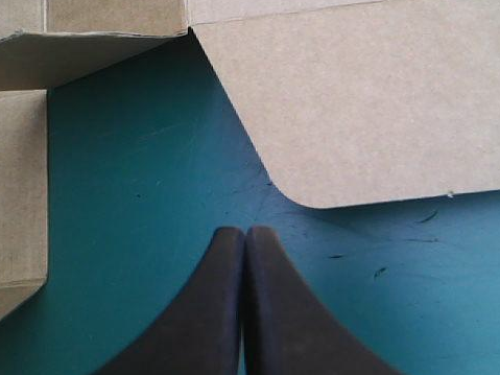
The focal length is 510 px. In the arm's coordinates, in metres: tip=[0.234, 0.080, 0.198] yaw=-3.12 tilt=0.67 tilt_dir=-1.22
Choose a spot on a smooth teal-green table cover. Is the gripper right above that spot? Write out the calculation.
Smooth teal-green table cover: at (458, 296)
Going straight down, the gripper lands at: (304, 267)
Offset right in the image ≈ 0.064 m
Offset up in the image ≈ -0.009 m
Image right, in the arm's axes = (cos(yaw), sin(yaw)) = (cos(-3.12), sin(-3.12)) = (-1.000, -0.022)
Image up, in the arm's axes = (-sin(yaw), cos(yaw)) = (0.022, -1.000)
Move = offset right × image right + offset up × image up = 0.064 × (-1.000, -0.022) + (-0.009) × (0.022, -1.000) = (-0.064, 0.008) m
Target = tip + move = (0.234, 0.080) + (-0.064, 0.008) = (0.170, 0.088) m
Distance to move = √((-0.064)² + 0.008²) = 0.064 m
Lined up (within 0.02 m)? 0.064 ≥ 0.02, so no
